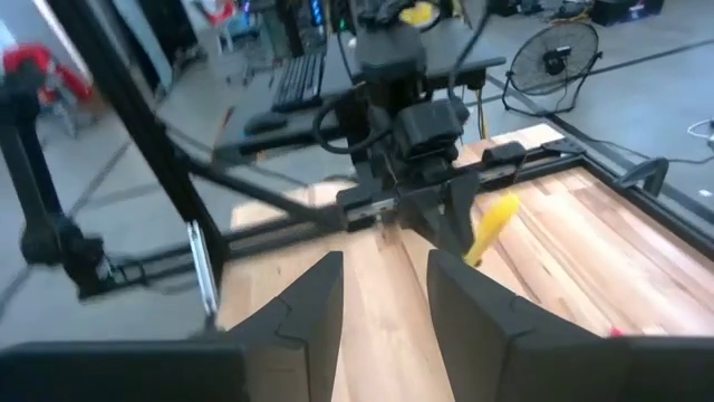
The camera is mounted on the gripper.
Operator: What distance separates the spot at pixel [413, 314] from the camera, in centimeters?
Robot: 52.5 centimeters
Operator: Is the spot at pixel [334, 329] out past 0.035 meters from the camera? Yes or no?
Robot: yes
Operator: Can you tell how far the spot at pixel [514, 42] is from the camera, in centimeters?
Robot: 375.5 centimeters
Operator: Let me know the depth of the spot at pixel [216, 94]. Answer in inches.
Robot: 163.8 inches
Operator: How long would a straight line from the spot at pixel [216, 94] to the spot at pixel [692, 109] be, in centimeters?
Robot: 422.1 centimeters
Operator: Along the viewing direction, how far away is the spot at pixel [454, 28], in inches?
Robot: 43.9 inches
